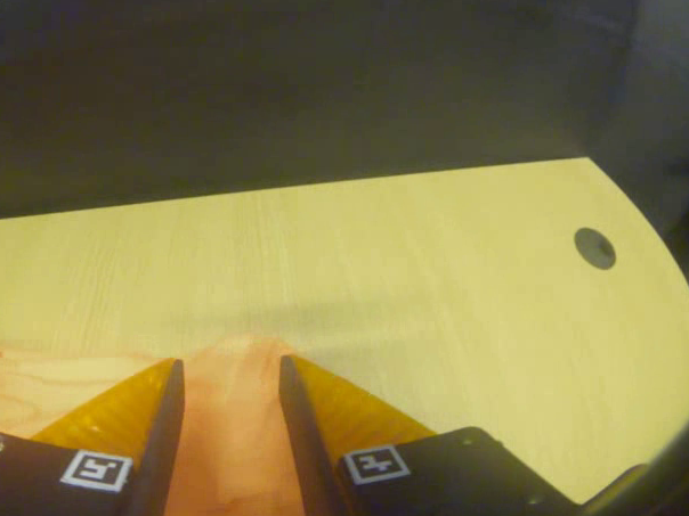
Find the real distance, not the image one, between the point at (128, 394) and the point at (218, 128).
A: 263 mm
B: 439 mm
A
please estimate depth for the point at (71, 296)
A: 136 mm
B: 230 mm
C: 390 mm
B
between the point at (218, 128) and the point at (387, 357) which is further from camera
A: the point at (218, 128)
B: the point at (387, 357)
A
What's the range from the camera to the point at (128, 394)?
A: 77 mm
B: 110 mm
B
